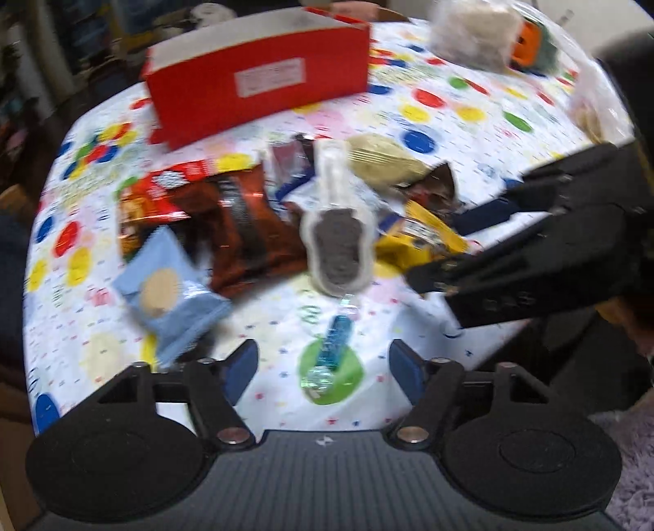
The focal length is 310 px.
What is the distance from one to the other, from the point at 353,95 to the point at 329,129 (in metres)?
0.100

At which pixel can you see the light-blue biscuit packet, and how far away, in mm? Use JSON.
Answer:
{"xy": [170, 292], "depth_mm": 178}

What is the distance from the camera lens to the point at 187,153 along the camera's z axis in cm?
31.7

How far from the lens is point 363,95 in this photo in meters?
0.370

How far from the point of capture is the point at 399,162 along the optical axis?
23.5 centimetres

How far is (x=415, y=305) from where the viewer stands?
208 mm

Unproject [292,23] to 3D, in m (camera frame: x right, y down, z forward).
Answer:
(-0.056, -0.444, 0.409)

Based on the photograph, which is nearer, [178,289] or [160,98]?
[178,289]

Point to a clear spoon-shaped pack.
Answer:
[337,241]

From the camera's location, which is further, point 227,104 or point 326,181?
point 227,104

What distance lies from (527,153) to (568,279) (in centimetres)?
32.0

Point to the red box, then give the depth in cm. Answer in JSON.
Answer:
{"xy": [262, 78], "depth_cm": 29.9}

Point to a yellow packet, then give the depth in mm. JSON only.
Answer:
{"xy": [417, 241], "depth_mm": 209}

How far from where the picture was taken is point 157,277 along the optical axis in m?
0.184

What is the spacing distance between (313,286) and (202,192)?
0.103m

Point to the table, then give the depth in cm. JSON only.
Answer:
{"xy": [470, 123], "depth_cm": 33.6}

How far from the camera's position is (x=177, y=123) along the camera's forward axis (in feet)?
0.974

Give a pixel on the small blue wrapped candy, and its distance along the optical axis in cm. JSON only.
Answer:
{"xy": [333, 343], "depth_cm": 18.9}

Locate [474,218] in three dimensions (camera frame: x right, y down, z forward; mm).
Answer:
(101, -36, 187)

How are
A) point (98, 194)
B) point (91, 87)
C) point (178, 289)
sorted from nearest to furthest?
point (178, 289), point (98, 194), point (91, 87)

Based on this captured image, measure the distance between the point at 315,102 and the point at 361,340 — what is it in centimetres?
31.8

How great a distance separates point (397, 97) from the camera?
14.46 inches

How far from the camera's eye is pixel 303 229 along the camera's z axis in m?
0.214
